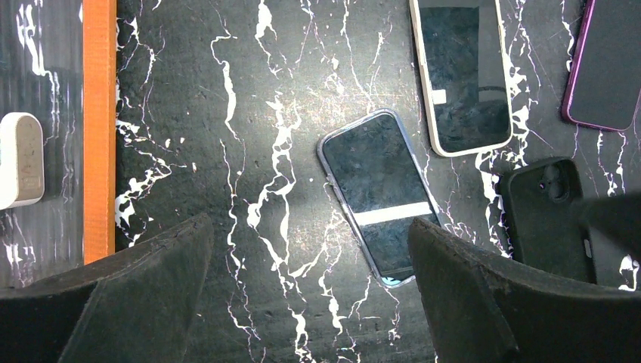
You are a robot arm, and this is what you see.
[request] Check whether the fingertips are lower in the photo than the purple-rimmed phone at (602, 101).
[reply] yes
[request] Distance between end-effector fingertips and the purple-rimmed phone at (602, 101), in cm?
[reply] 33.4 cm
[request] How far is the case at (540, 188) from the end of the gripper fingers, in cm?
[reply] 27.3 cm
